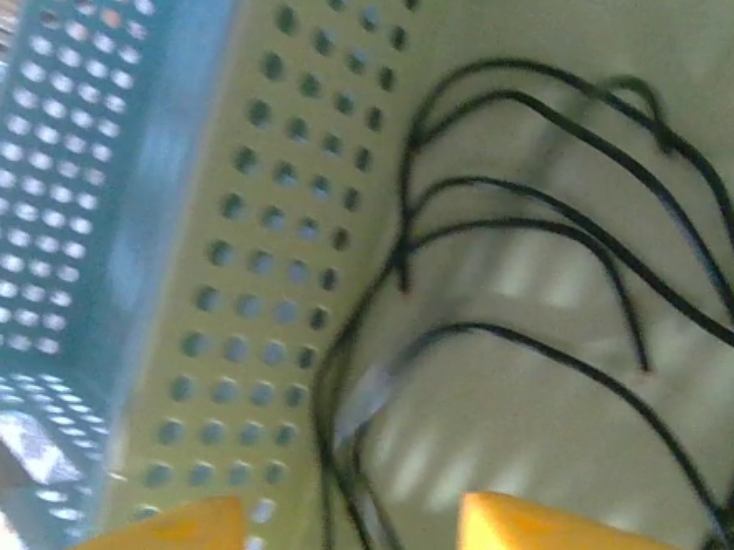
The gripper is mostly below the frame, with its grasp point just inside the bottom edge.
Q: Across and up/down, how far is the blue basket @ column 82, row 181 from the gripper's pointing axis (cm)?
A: left 15.2 cm, down 3.4 cm
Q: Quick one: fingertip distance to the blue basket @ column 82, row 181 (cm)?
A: approx 33.4 cm
